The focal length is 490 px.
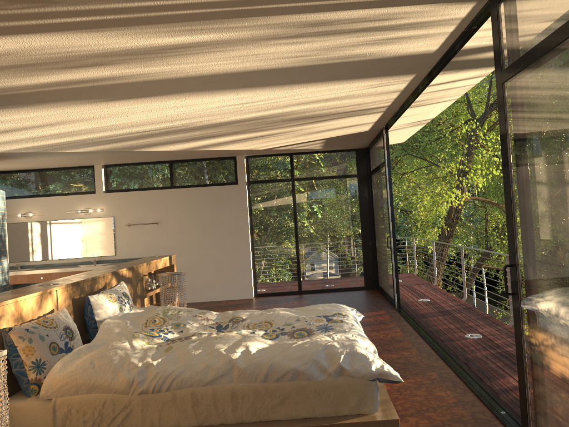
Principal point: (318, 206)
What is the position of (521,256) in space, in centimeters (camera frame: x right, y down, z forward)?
(106, 26, 258)

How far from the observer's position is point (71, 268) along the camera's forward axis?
25.9 feet

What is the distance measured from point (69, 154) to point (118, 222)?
13.9ft

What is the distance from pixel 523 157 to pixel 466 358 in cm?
242

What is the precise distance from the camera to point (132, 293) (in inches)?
182

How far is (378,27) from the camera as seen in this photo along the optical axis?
2.80 m

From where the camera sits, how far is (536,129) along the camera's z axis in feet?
7.61

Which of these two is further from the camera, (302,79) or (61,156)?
(61,156)

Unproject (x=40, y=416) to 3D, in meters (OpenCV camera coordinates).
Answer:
(-1.46, 1.10, 2.57)

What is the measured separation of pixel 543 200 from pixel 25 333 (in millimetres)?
2791

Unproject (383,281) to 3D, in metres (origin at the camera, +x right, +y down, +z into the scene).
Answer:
(1.02, 1.19, 7.76)

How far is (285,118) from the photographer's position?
15.4ft

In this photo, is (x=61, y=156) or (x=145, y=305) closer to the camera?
(x=61, y=156)

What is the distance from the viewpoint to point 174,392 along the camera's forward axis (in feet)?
8.50

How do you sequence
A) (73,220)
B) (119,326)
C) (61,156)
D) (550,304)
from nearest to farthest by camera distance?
(550,304) → (119,326) → (61,156) → (73,220)

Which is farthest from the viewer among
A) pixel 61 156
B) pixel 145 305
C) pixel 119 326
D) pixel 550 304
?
pixel 145 305

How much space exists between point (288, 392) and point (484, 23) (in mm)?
2560

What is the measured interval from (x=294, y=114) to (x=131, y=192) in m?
4.94

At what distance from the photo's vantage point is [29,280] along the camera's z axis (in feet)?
25.8

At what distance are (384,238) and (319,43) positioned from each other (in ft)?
16.0

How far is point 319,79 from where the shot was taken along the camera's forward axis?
3614 millimetres

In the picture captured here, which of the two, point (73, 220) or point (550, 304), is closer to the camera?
point (550, 304)

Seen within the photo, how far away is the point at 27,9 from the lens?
1.80 metres
